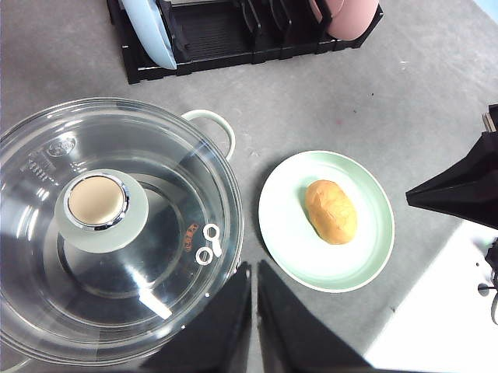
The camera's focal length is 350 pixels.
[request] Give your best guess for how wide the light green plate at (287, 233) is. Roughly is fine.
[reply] Approximately 0.20 m.
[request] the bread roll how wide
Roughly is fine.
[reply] It measures about 0.06 m.
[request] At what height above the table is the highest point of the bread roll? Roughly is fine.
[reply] Its top is 0.06 m up.
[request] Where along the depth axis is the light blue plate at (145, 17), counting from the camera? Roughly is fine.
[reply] Approximately 0.39 m.
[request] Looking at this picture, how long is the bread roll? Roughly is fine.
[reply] That's around 0.09 m.
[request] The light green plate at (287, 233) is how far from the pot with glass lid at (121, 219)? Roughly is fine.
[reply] About 0.28 m apart.
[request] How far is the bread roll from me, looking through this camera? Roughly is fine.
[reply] Approximately 0.47 m.
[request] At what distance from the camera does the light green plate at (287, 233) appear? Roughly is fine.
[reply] Close to 0.50 m.
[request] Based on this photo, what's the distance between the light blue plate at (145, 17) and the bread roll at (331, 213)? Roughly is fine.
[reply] I get 0.32 m.
